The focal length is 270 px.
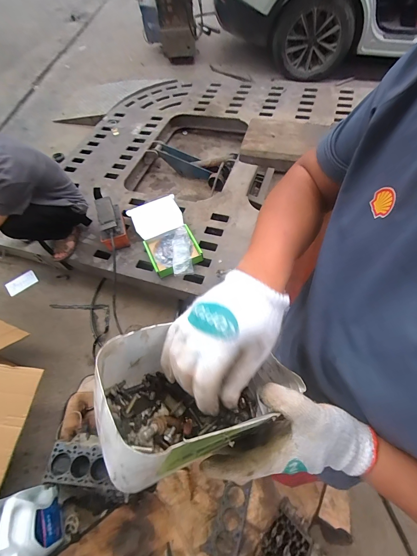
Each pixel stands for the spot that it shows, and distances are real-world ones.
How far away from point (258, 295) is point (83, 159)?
2.298 m

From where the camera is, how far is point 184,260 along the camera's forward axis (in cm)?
136.0

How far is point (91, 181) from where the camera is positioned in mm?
1928

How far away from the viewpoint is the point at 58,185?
1.354 m

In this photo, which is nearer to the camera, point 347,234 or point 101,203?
point 347,234

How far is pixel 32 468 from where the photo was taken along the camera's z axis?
3.780 ft

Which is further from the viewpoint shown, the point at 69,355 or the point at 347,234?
the point at 69,355

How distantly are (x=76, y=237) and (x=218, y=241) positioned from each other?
0.843 metres

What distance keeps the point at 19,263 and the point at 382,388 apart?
201.5 centimetres

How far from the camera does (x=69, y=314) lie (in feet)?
5.156

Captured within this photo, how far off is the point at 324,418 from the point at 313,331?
0.120 metres

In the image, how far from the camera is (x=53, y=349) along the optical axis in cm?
145.7

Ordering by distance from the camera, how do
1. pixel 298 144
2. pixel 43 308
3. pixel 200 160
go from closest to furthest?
pixel 298 144
pixel 43 308
pixel 200 160

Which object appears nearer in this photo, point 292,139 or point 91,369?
point 292,139

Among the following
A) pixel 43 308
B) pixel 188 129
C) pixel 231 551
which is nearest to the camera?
pixel 231 551

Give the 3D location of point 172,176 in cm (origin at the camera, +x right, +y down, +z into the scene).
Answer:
(-28.0, -78.9, 207.1)

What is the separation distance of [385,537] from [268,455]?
49.47 inches

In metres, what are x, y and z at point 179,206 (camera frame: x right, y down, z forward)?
(-0.180, -0.444, 1.650)

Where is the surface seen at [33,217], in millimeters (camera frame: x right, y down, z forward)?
(-861, -297, 1312)

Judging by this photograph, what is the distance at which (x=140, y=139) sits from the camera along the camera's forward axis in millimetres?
2144

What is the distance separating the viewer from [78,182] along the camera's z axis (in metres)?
1.922

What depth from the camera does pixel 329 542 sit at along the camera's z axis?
1.007 metres

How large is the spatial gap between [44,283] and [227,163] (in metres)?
1.430
